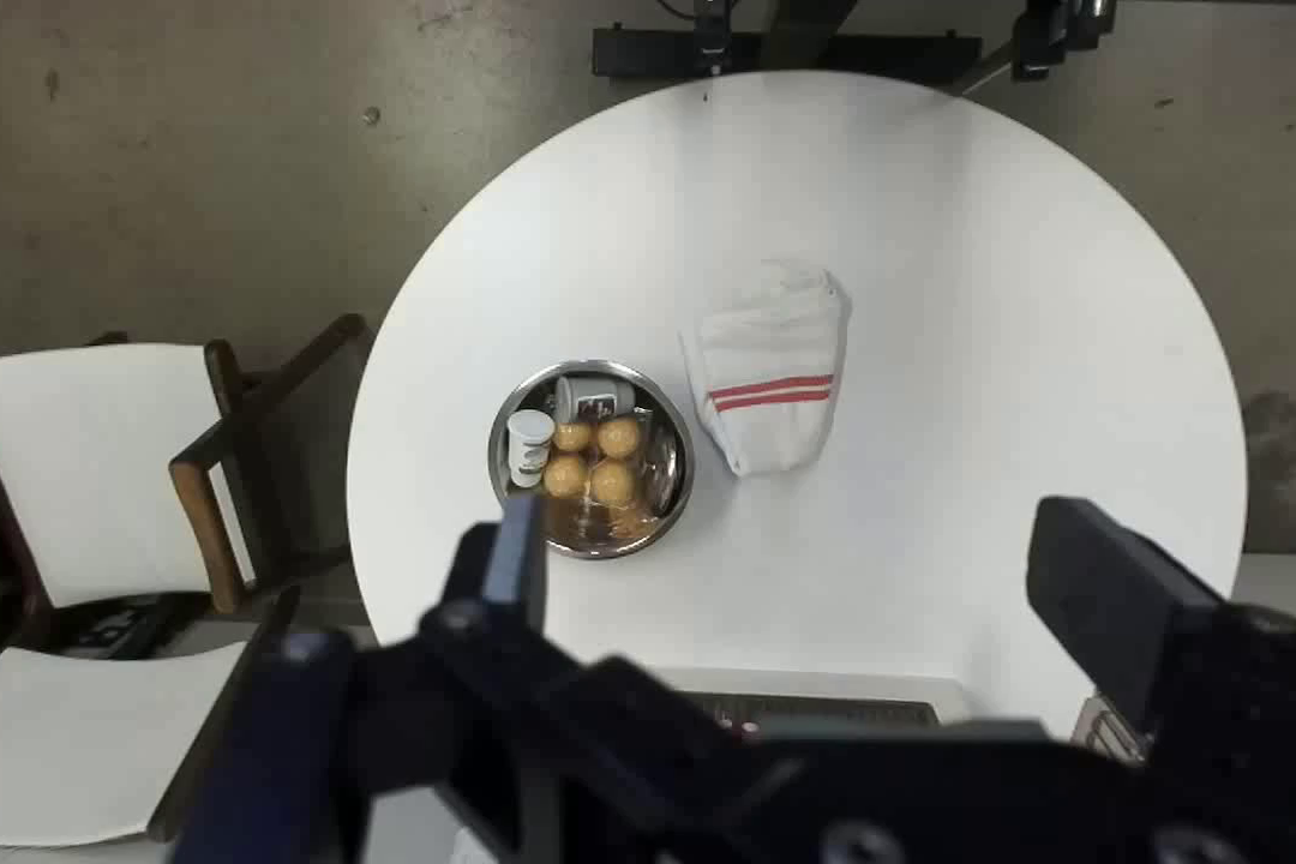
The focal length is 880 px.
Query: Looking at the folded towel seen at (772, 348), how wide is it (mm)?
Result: 159 millimeters
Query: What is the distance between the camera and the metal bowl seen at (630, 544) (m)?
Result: 0.902 meters
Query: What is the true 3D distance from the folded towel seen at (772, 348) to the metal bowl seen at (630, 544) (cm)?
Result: 24.6 centimeters
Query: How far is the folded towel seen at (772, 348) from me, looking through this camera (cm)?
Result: 89.2 centimeters
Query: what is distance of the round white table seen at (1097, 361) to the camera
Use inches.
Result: 35.4 inches
